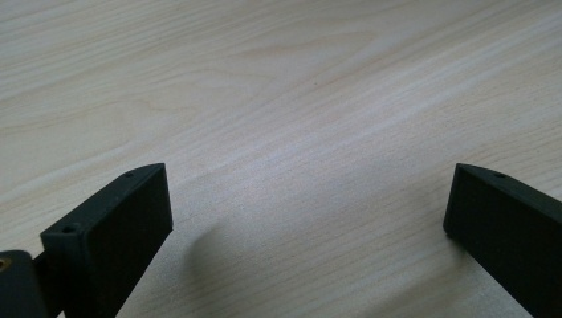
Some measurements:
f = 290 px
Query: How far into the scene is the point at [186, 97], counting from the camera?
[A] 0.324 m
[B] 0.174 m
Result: B
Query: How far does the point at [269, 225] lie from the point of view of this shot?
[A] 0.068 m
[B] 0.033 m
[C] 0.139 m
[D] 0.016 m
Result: C
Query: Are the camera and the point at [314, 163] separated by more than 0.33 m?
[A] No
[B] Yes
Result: A
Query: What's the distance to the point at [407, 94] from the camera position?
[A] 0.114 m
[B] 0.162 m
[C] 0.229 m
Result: B
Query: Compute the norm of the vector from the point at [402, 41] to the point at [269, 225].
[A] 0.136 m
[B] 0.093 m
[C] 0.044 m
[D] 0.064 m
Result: A
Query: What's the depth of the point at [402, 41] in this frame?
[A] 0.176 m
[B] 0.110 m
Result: A
